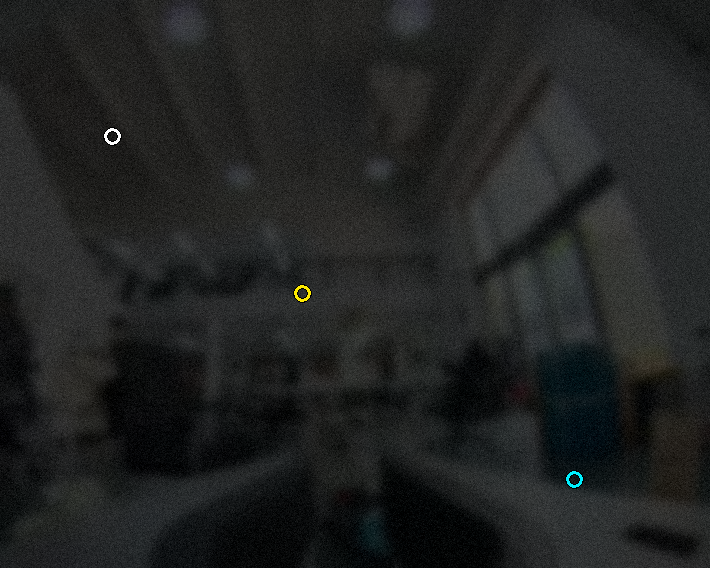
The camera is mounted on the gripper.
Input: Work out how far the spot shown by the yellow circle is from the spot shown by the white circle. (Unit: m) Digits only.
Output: 5.14
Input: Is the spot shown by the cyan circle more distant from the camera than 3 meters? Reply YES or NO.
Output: NO.
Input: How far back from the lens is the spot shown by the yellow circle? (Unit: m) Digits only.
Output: 5.67
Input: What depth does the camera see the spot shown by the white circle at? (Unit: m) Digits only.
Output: 4.33
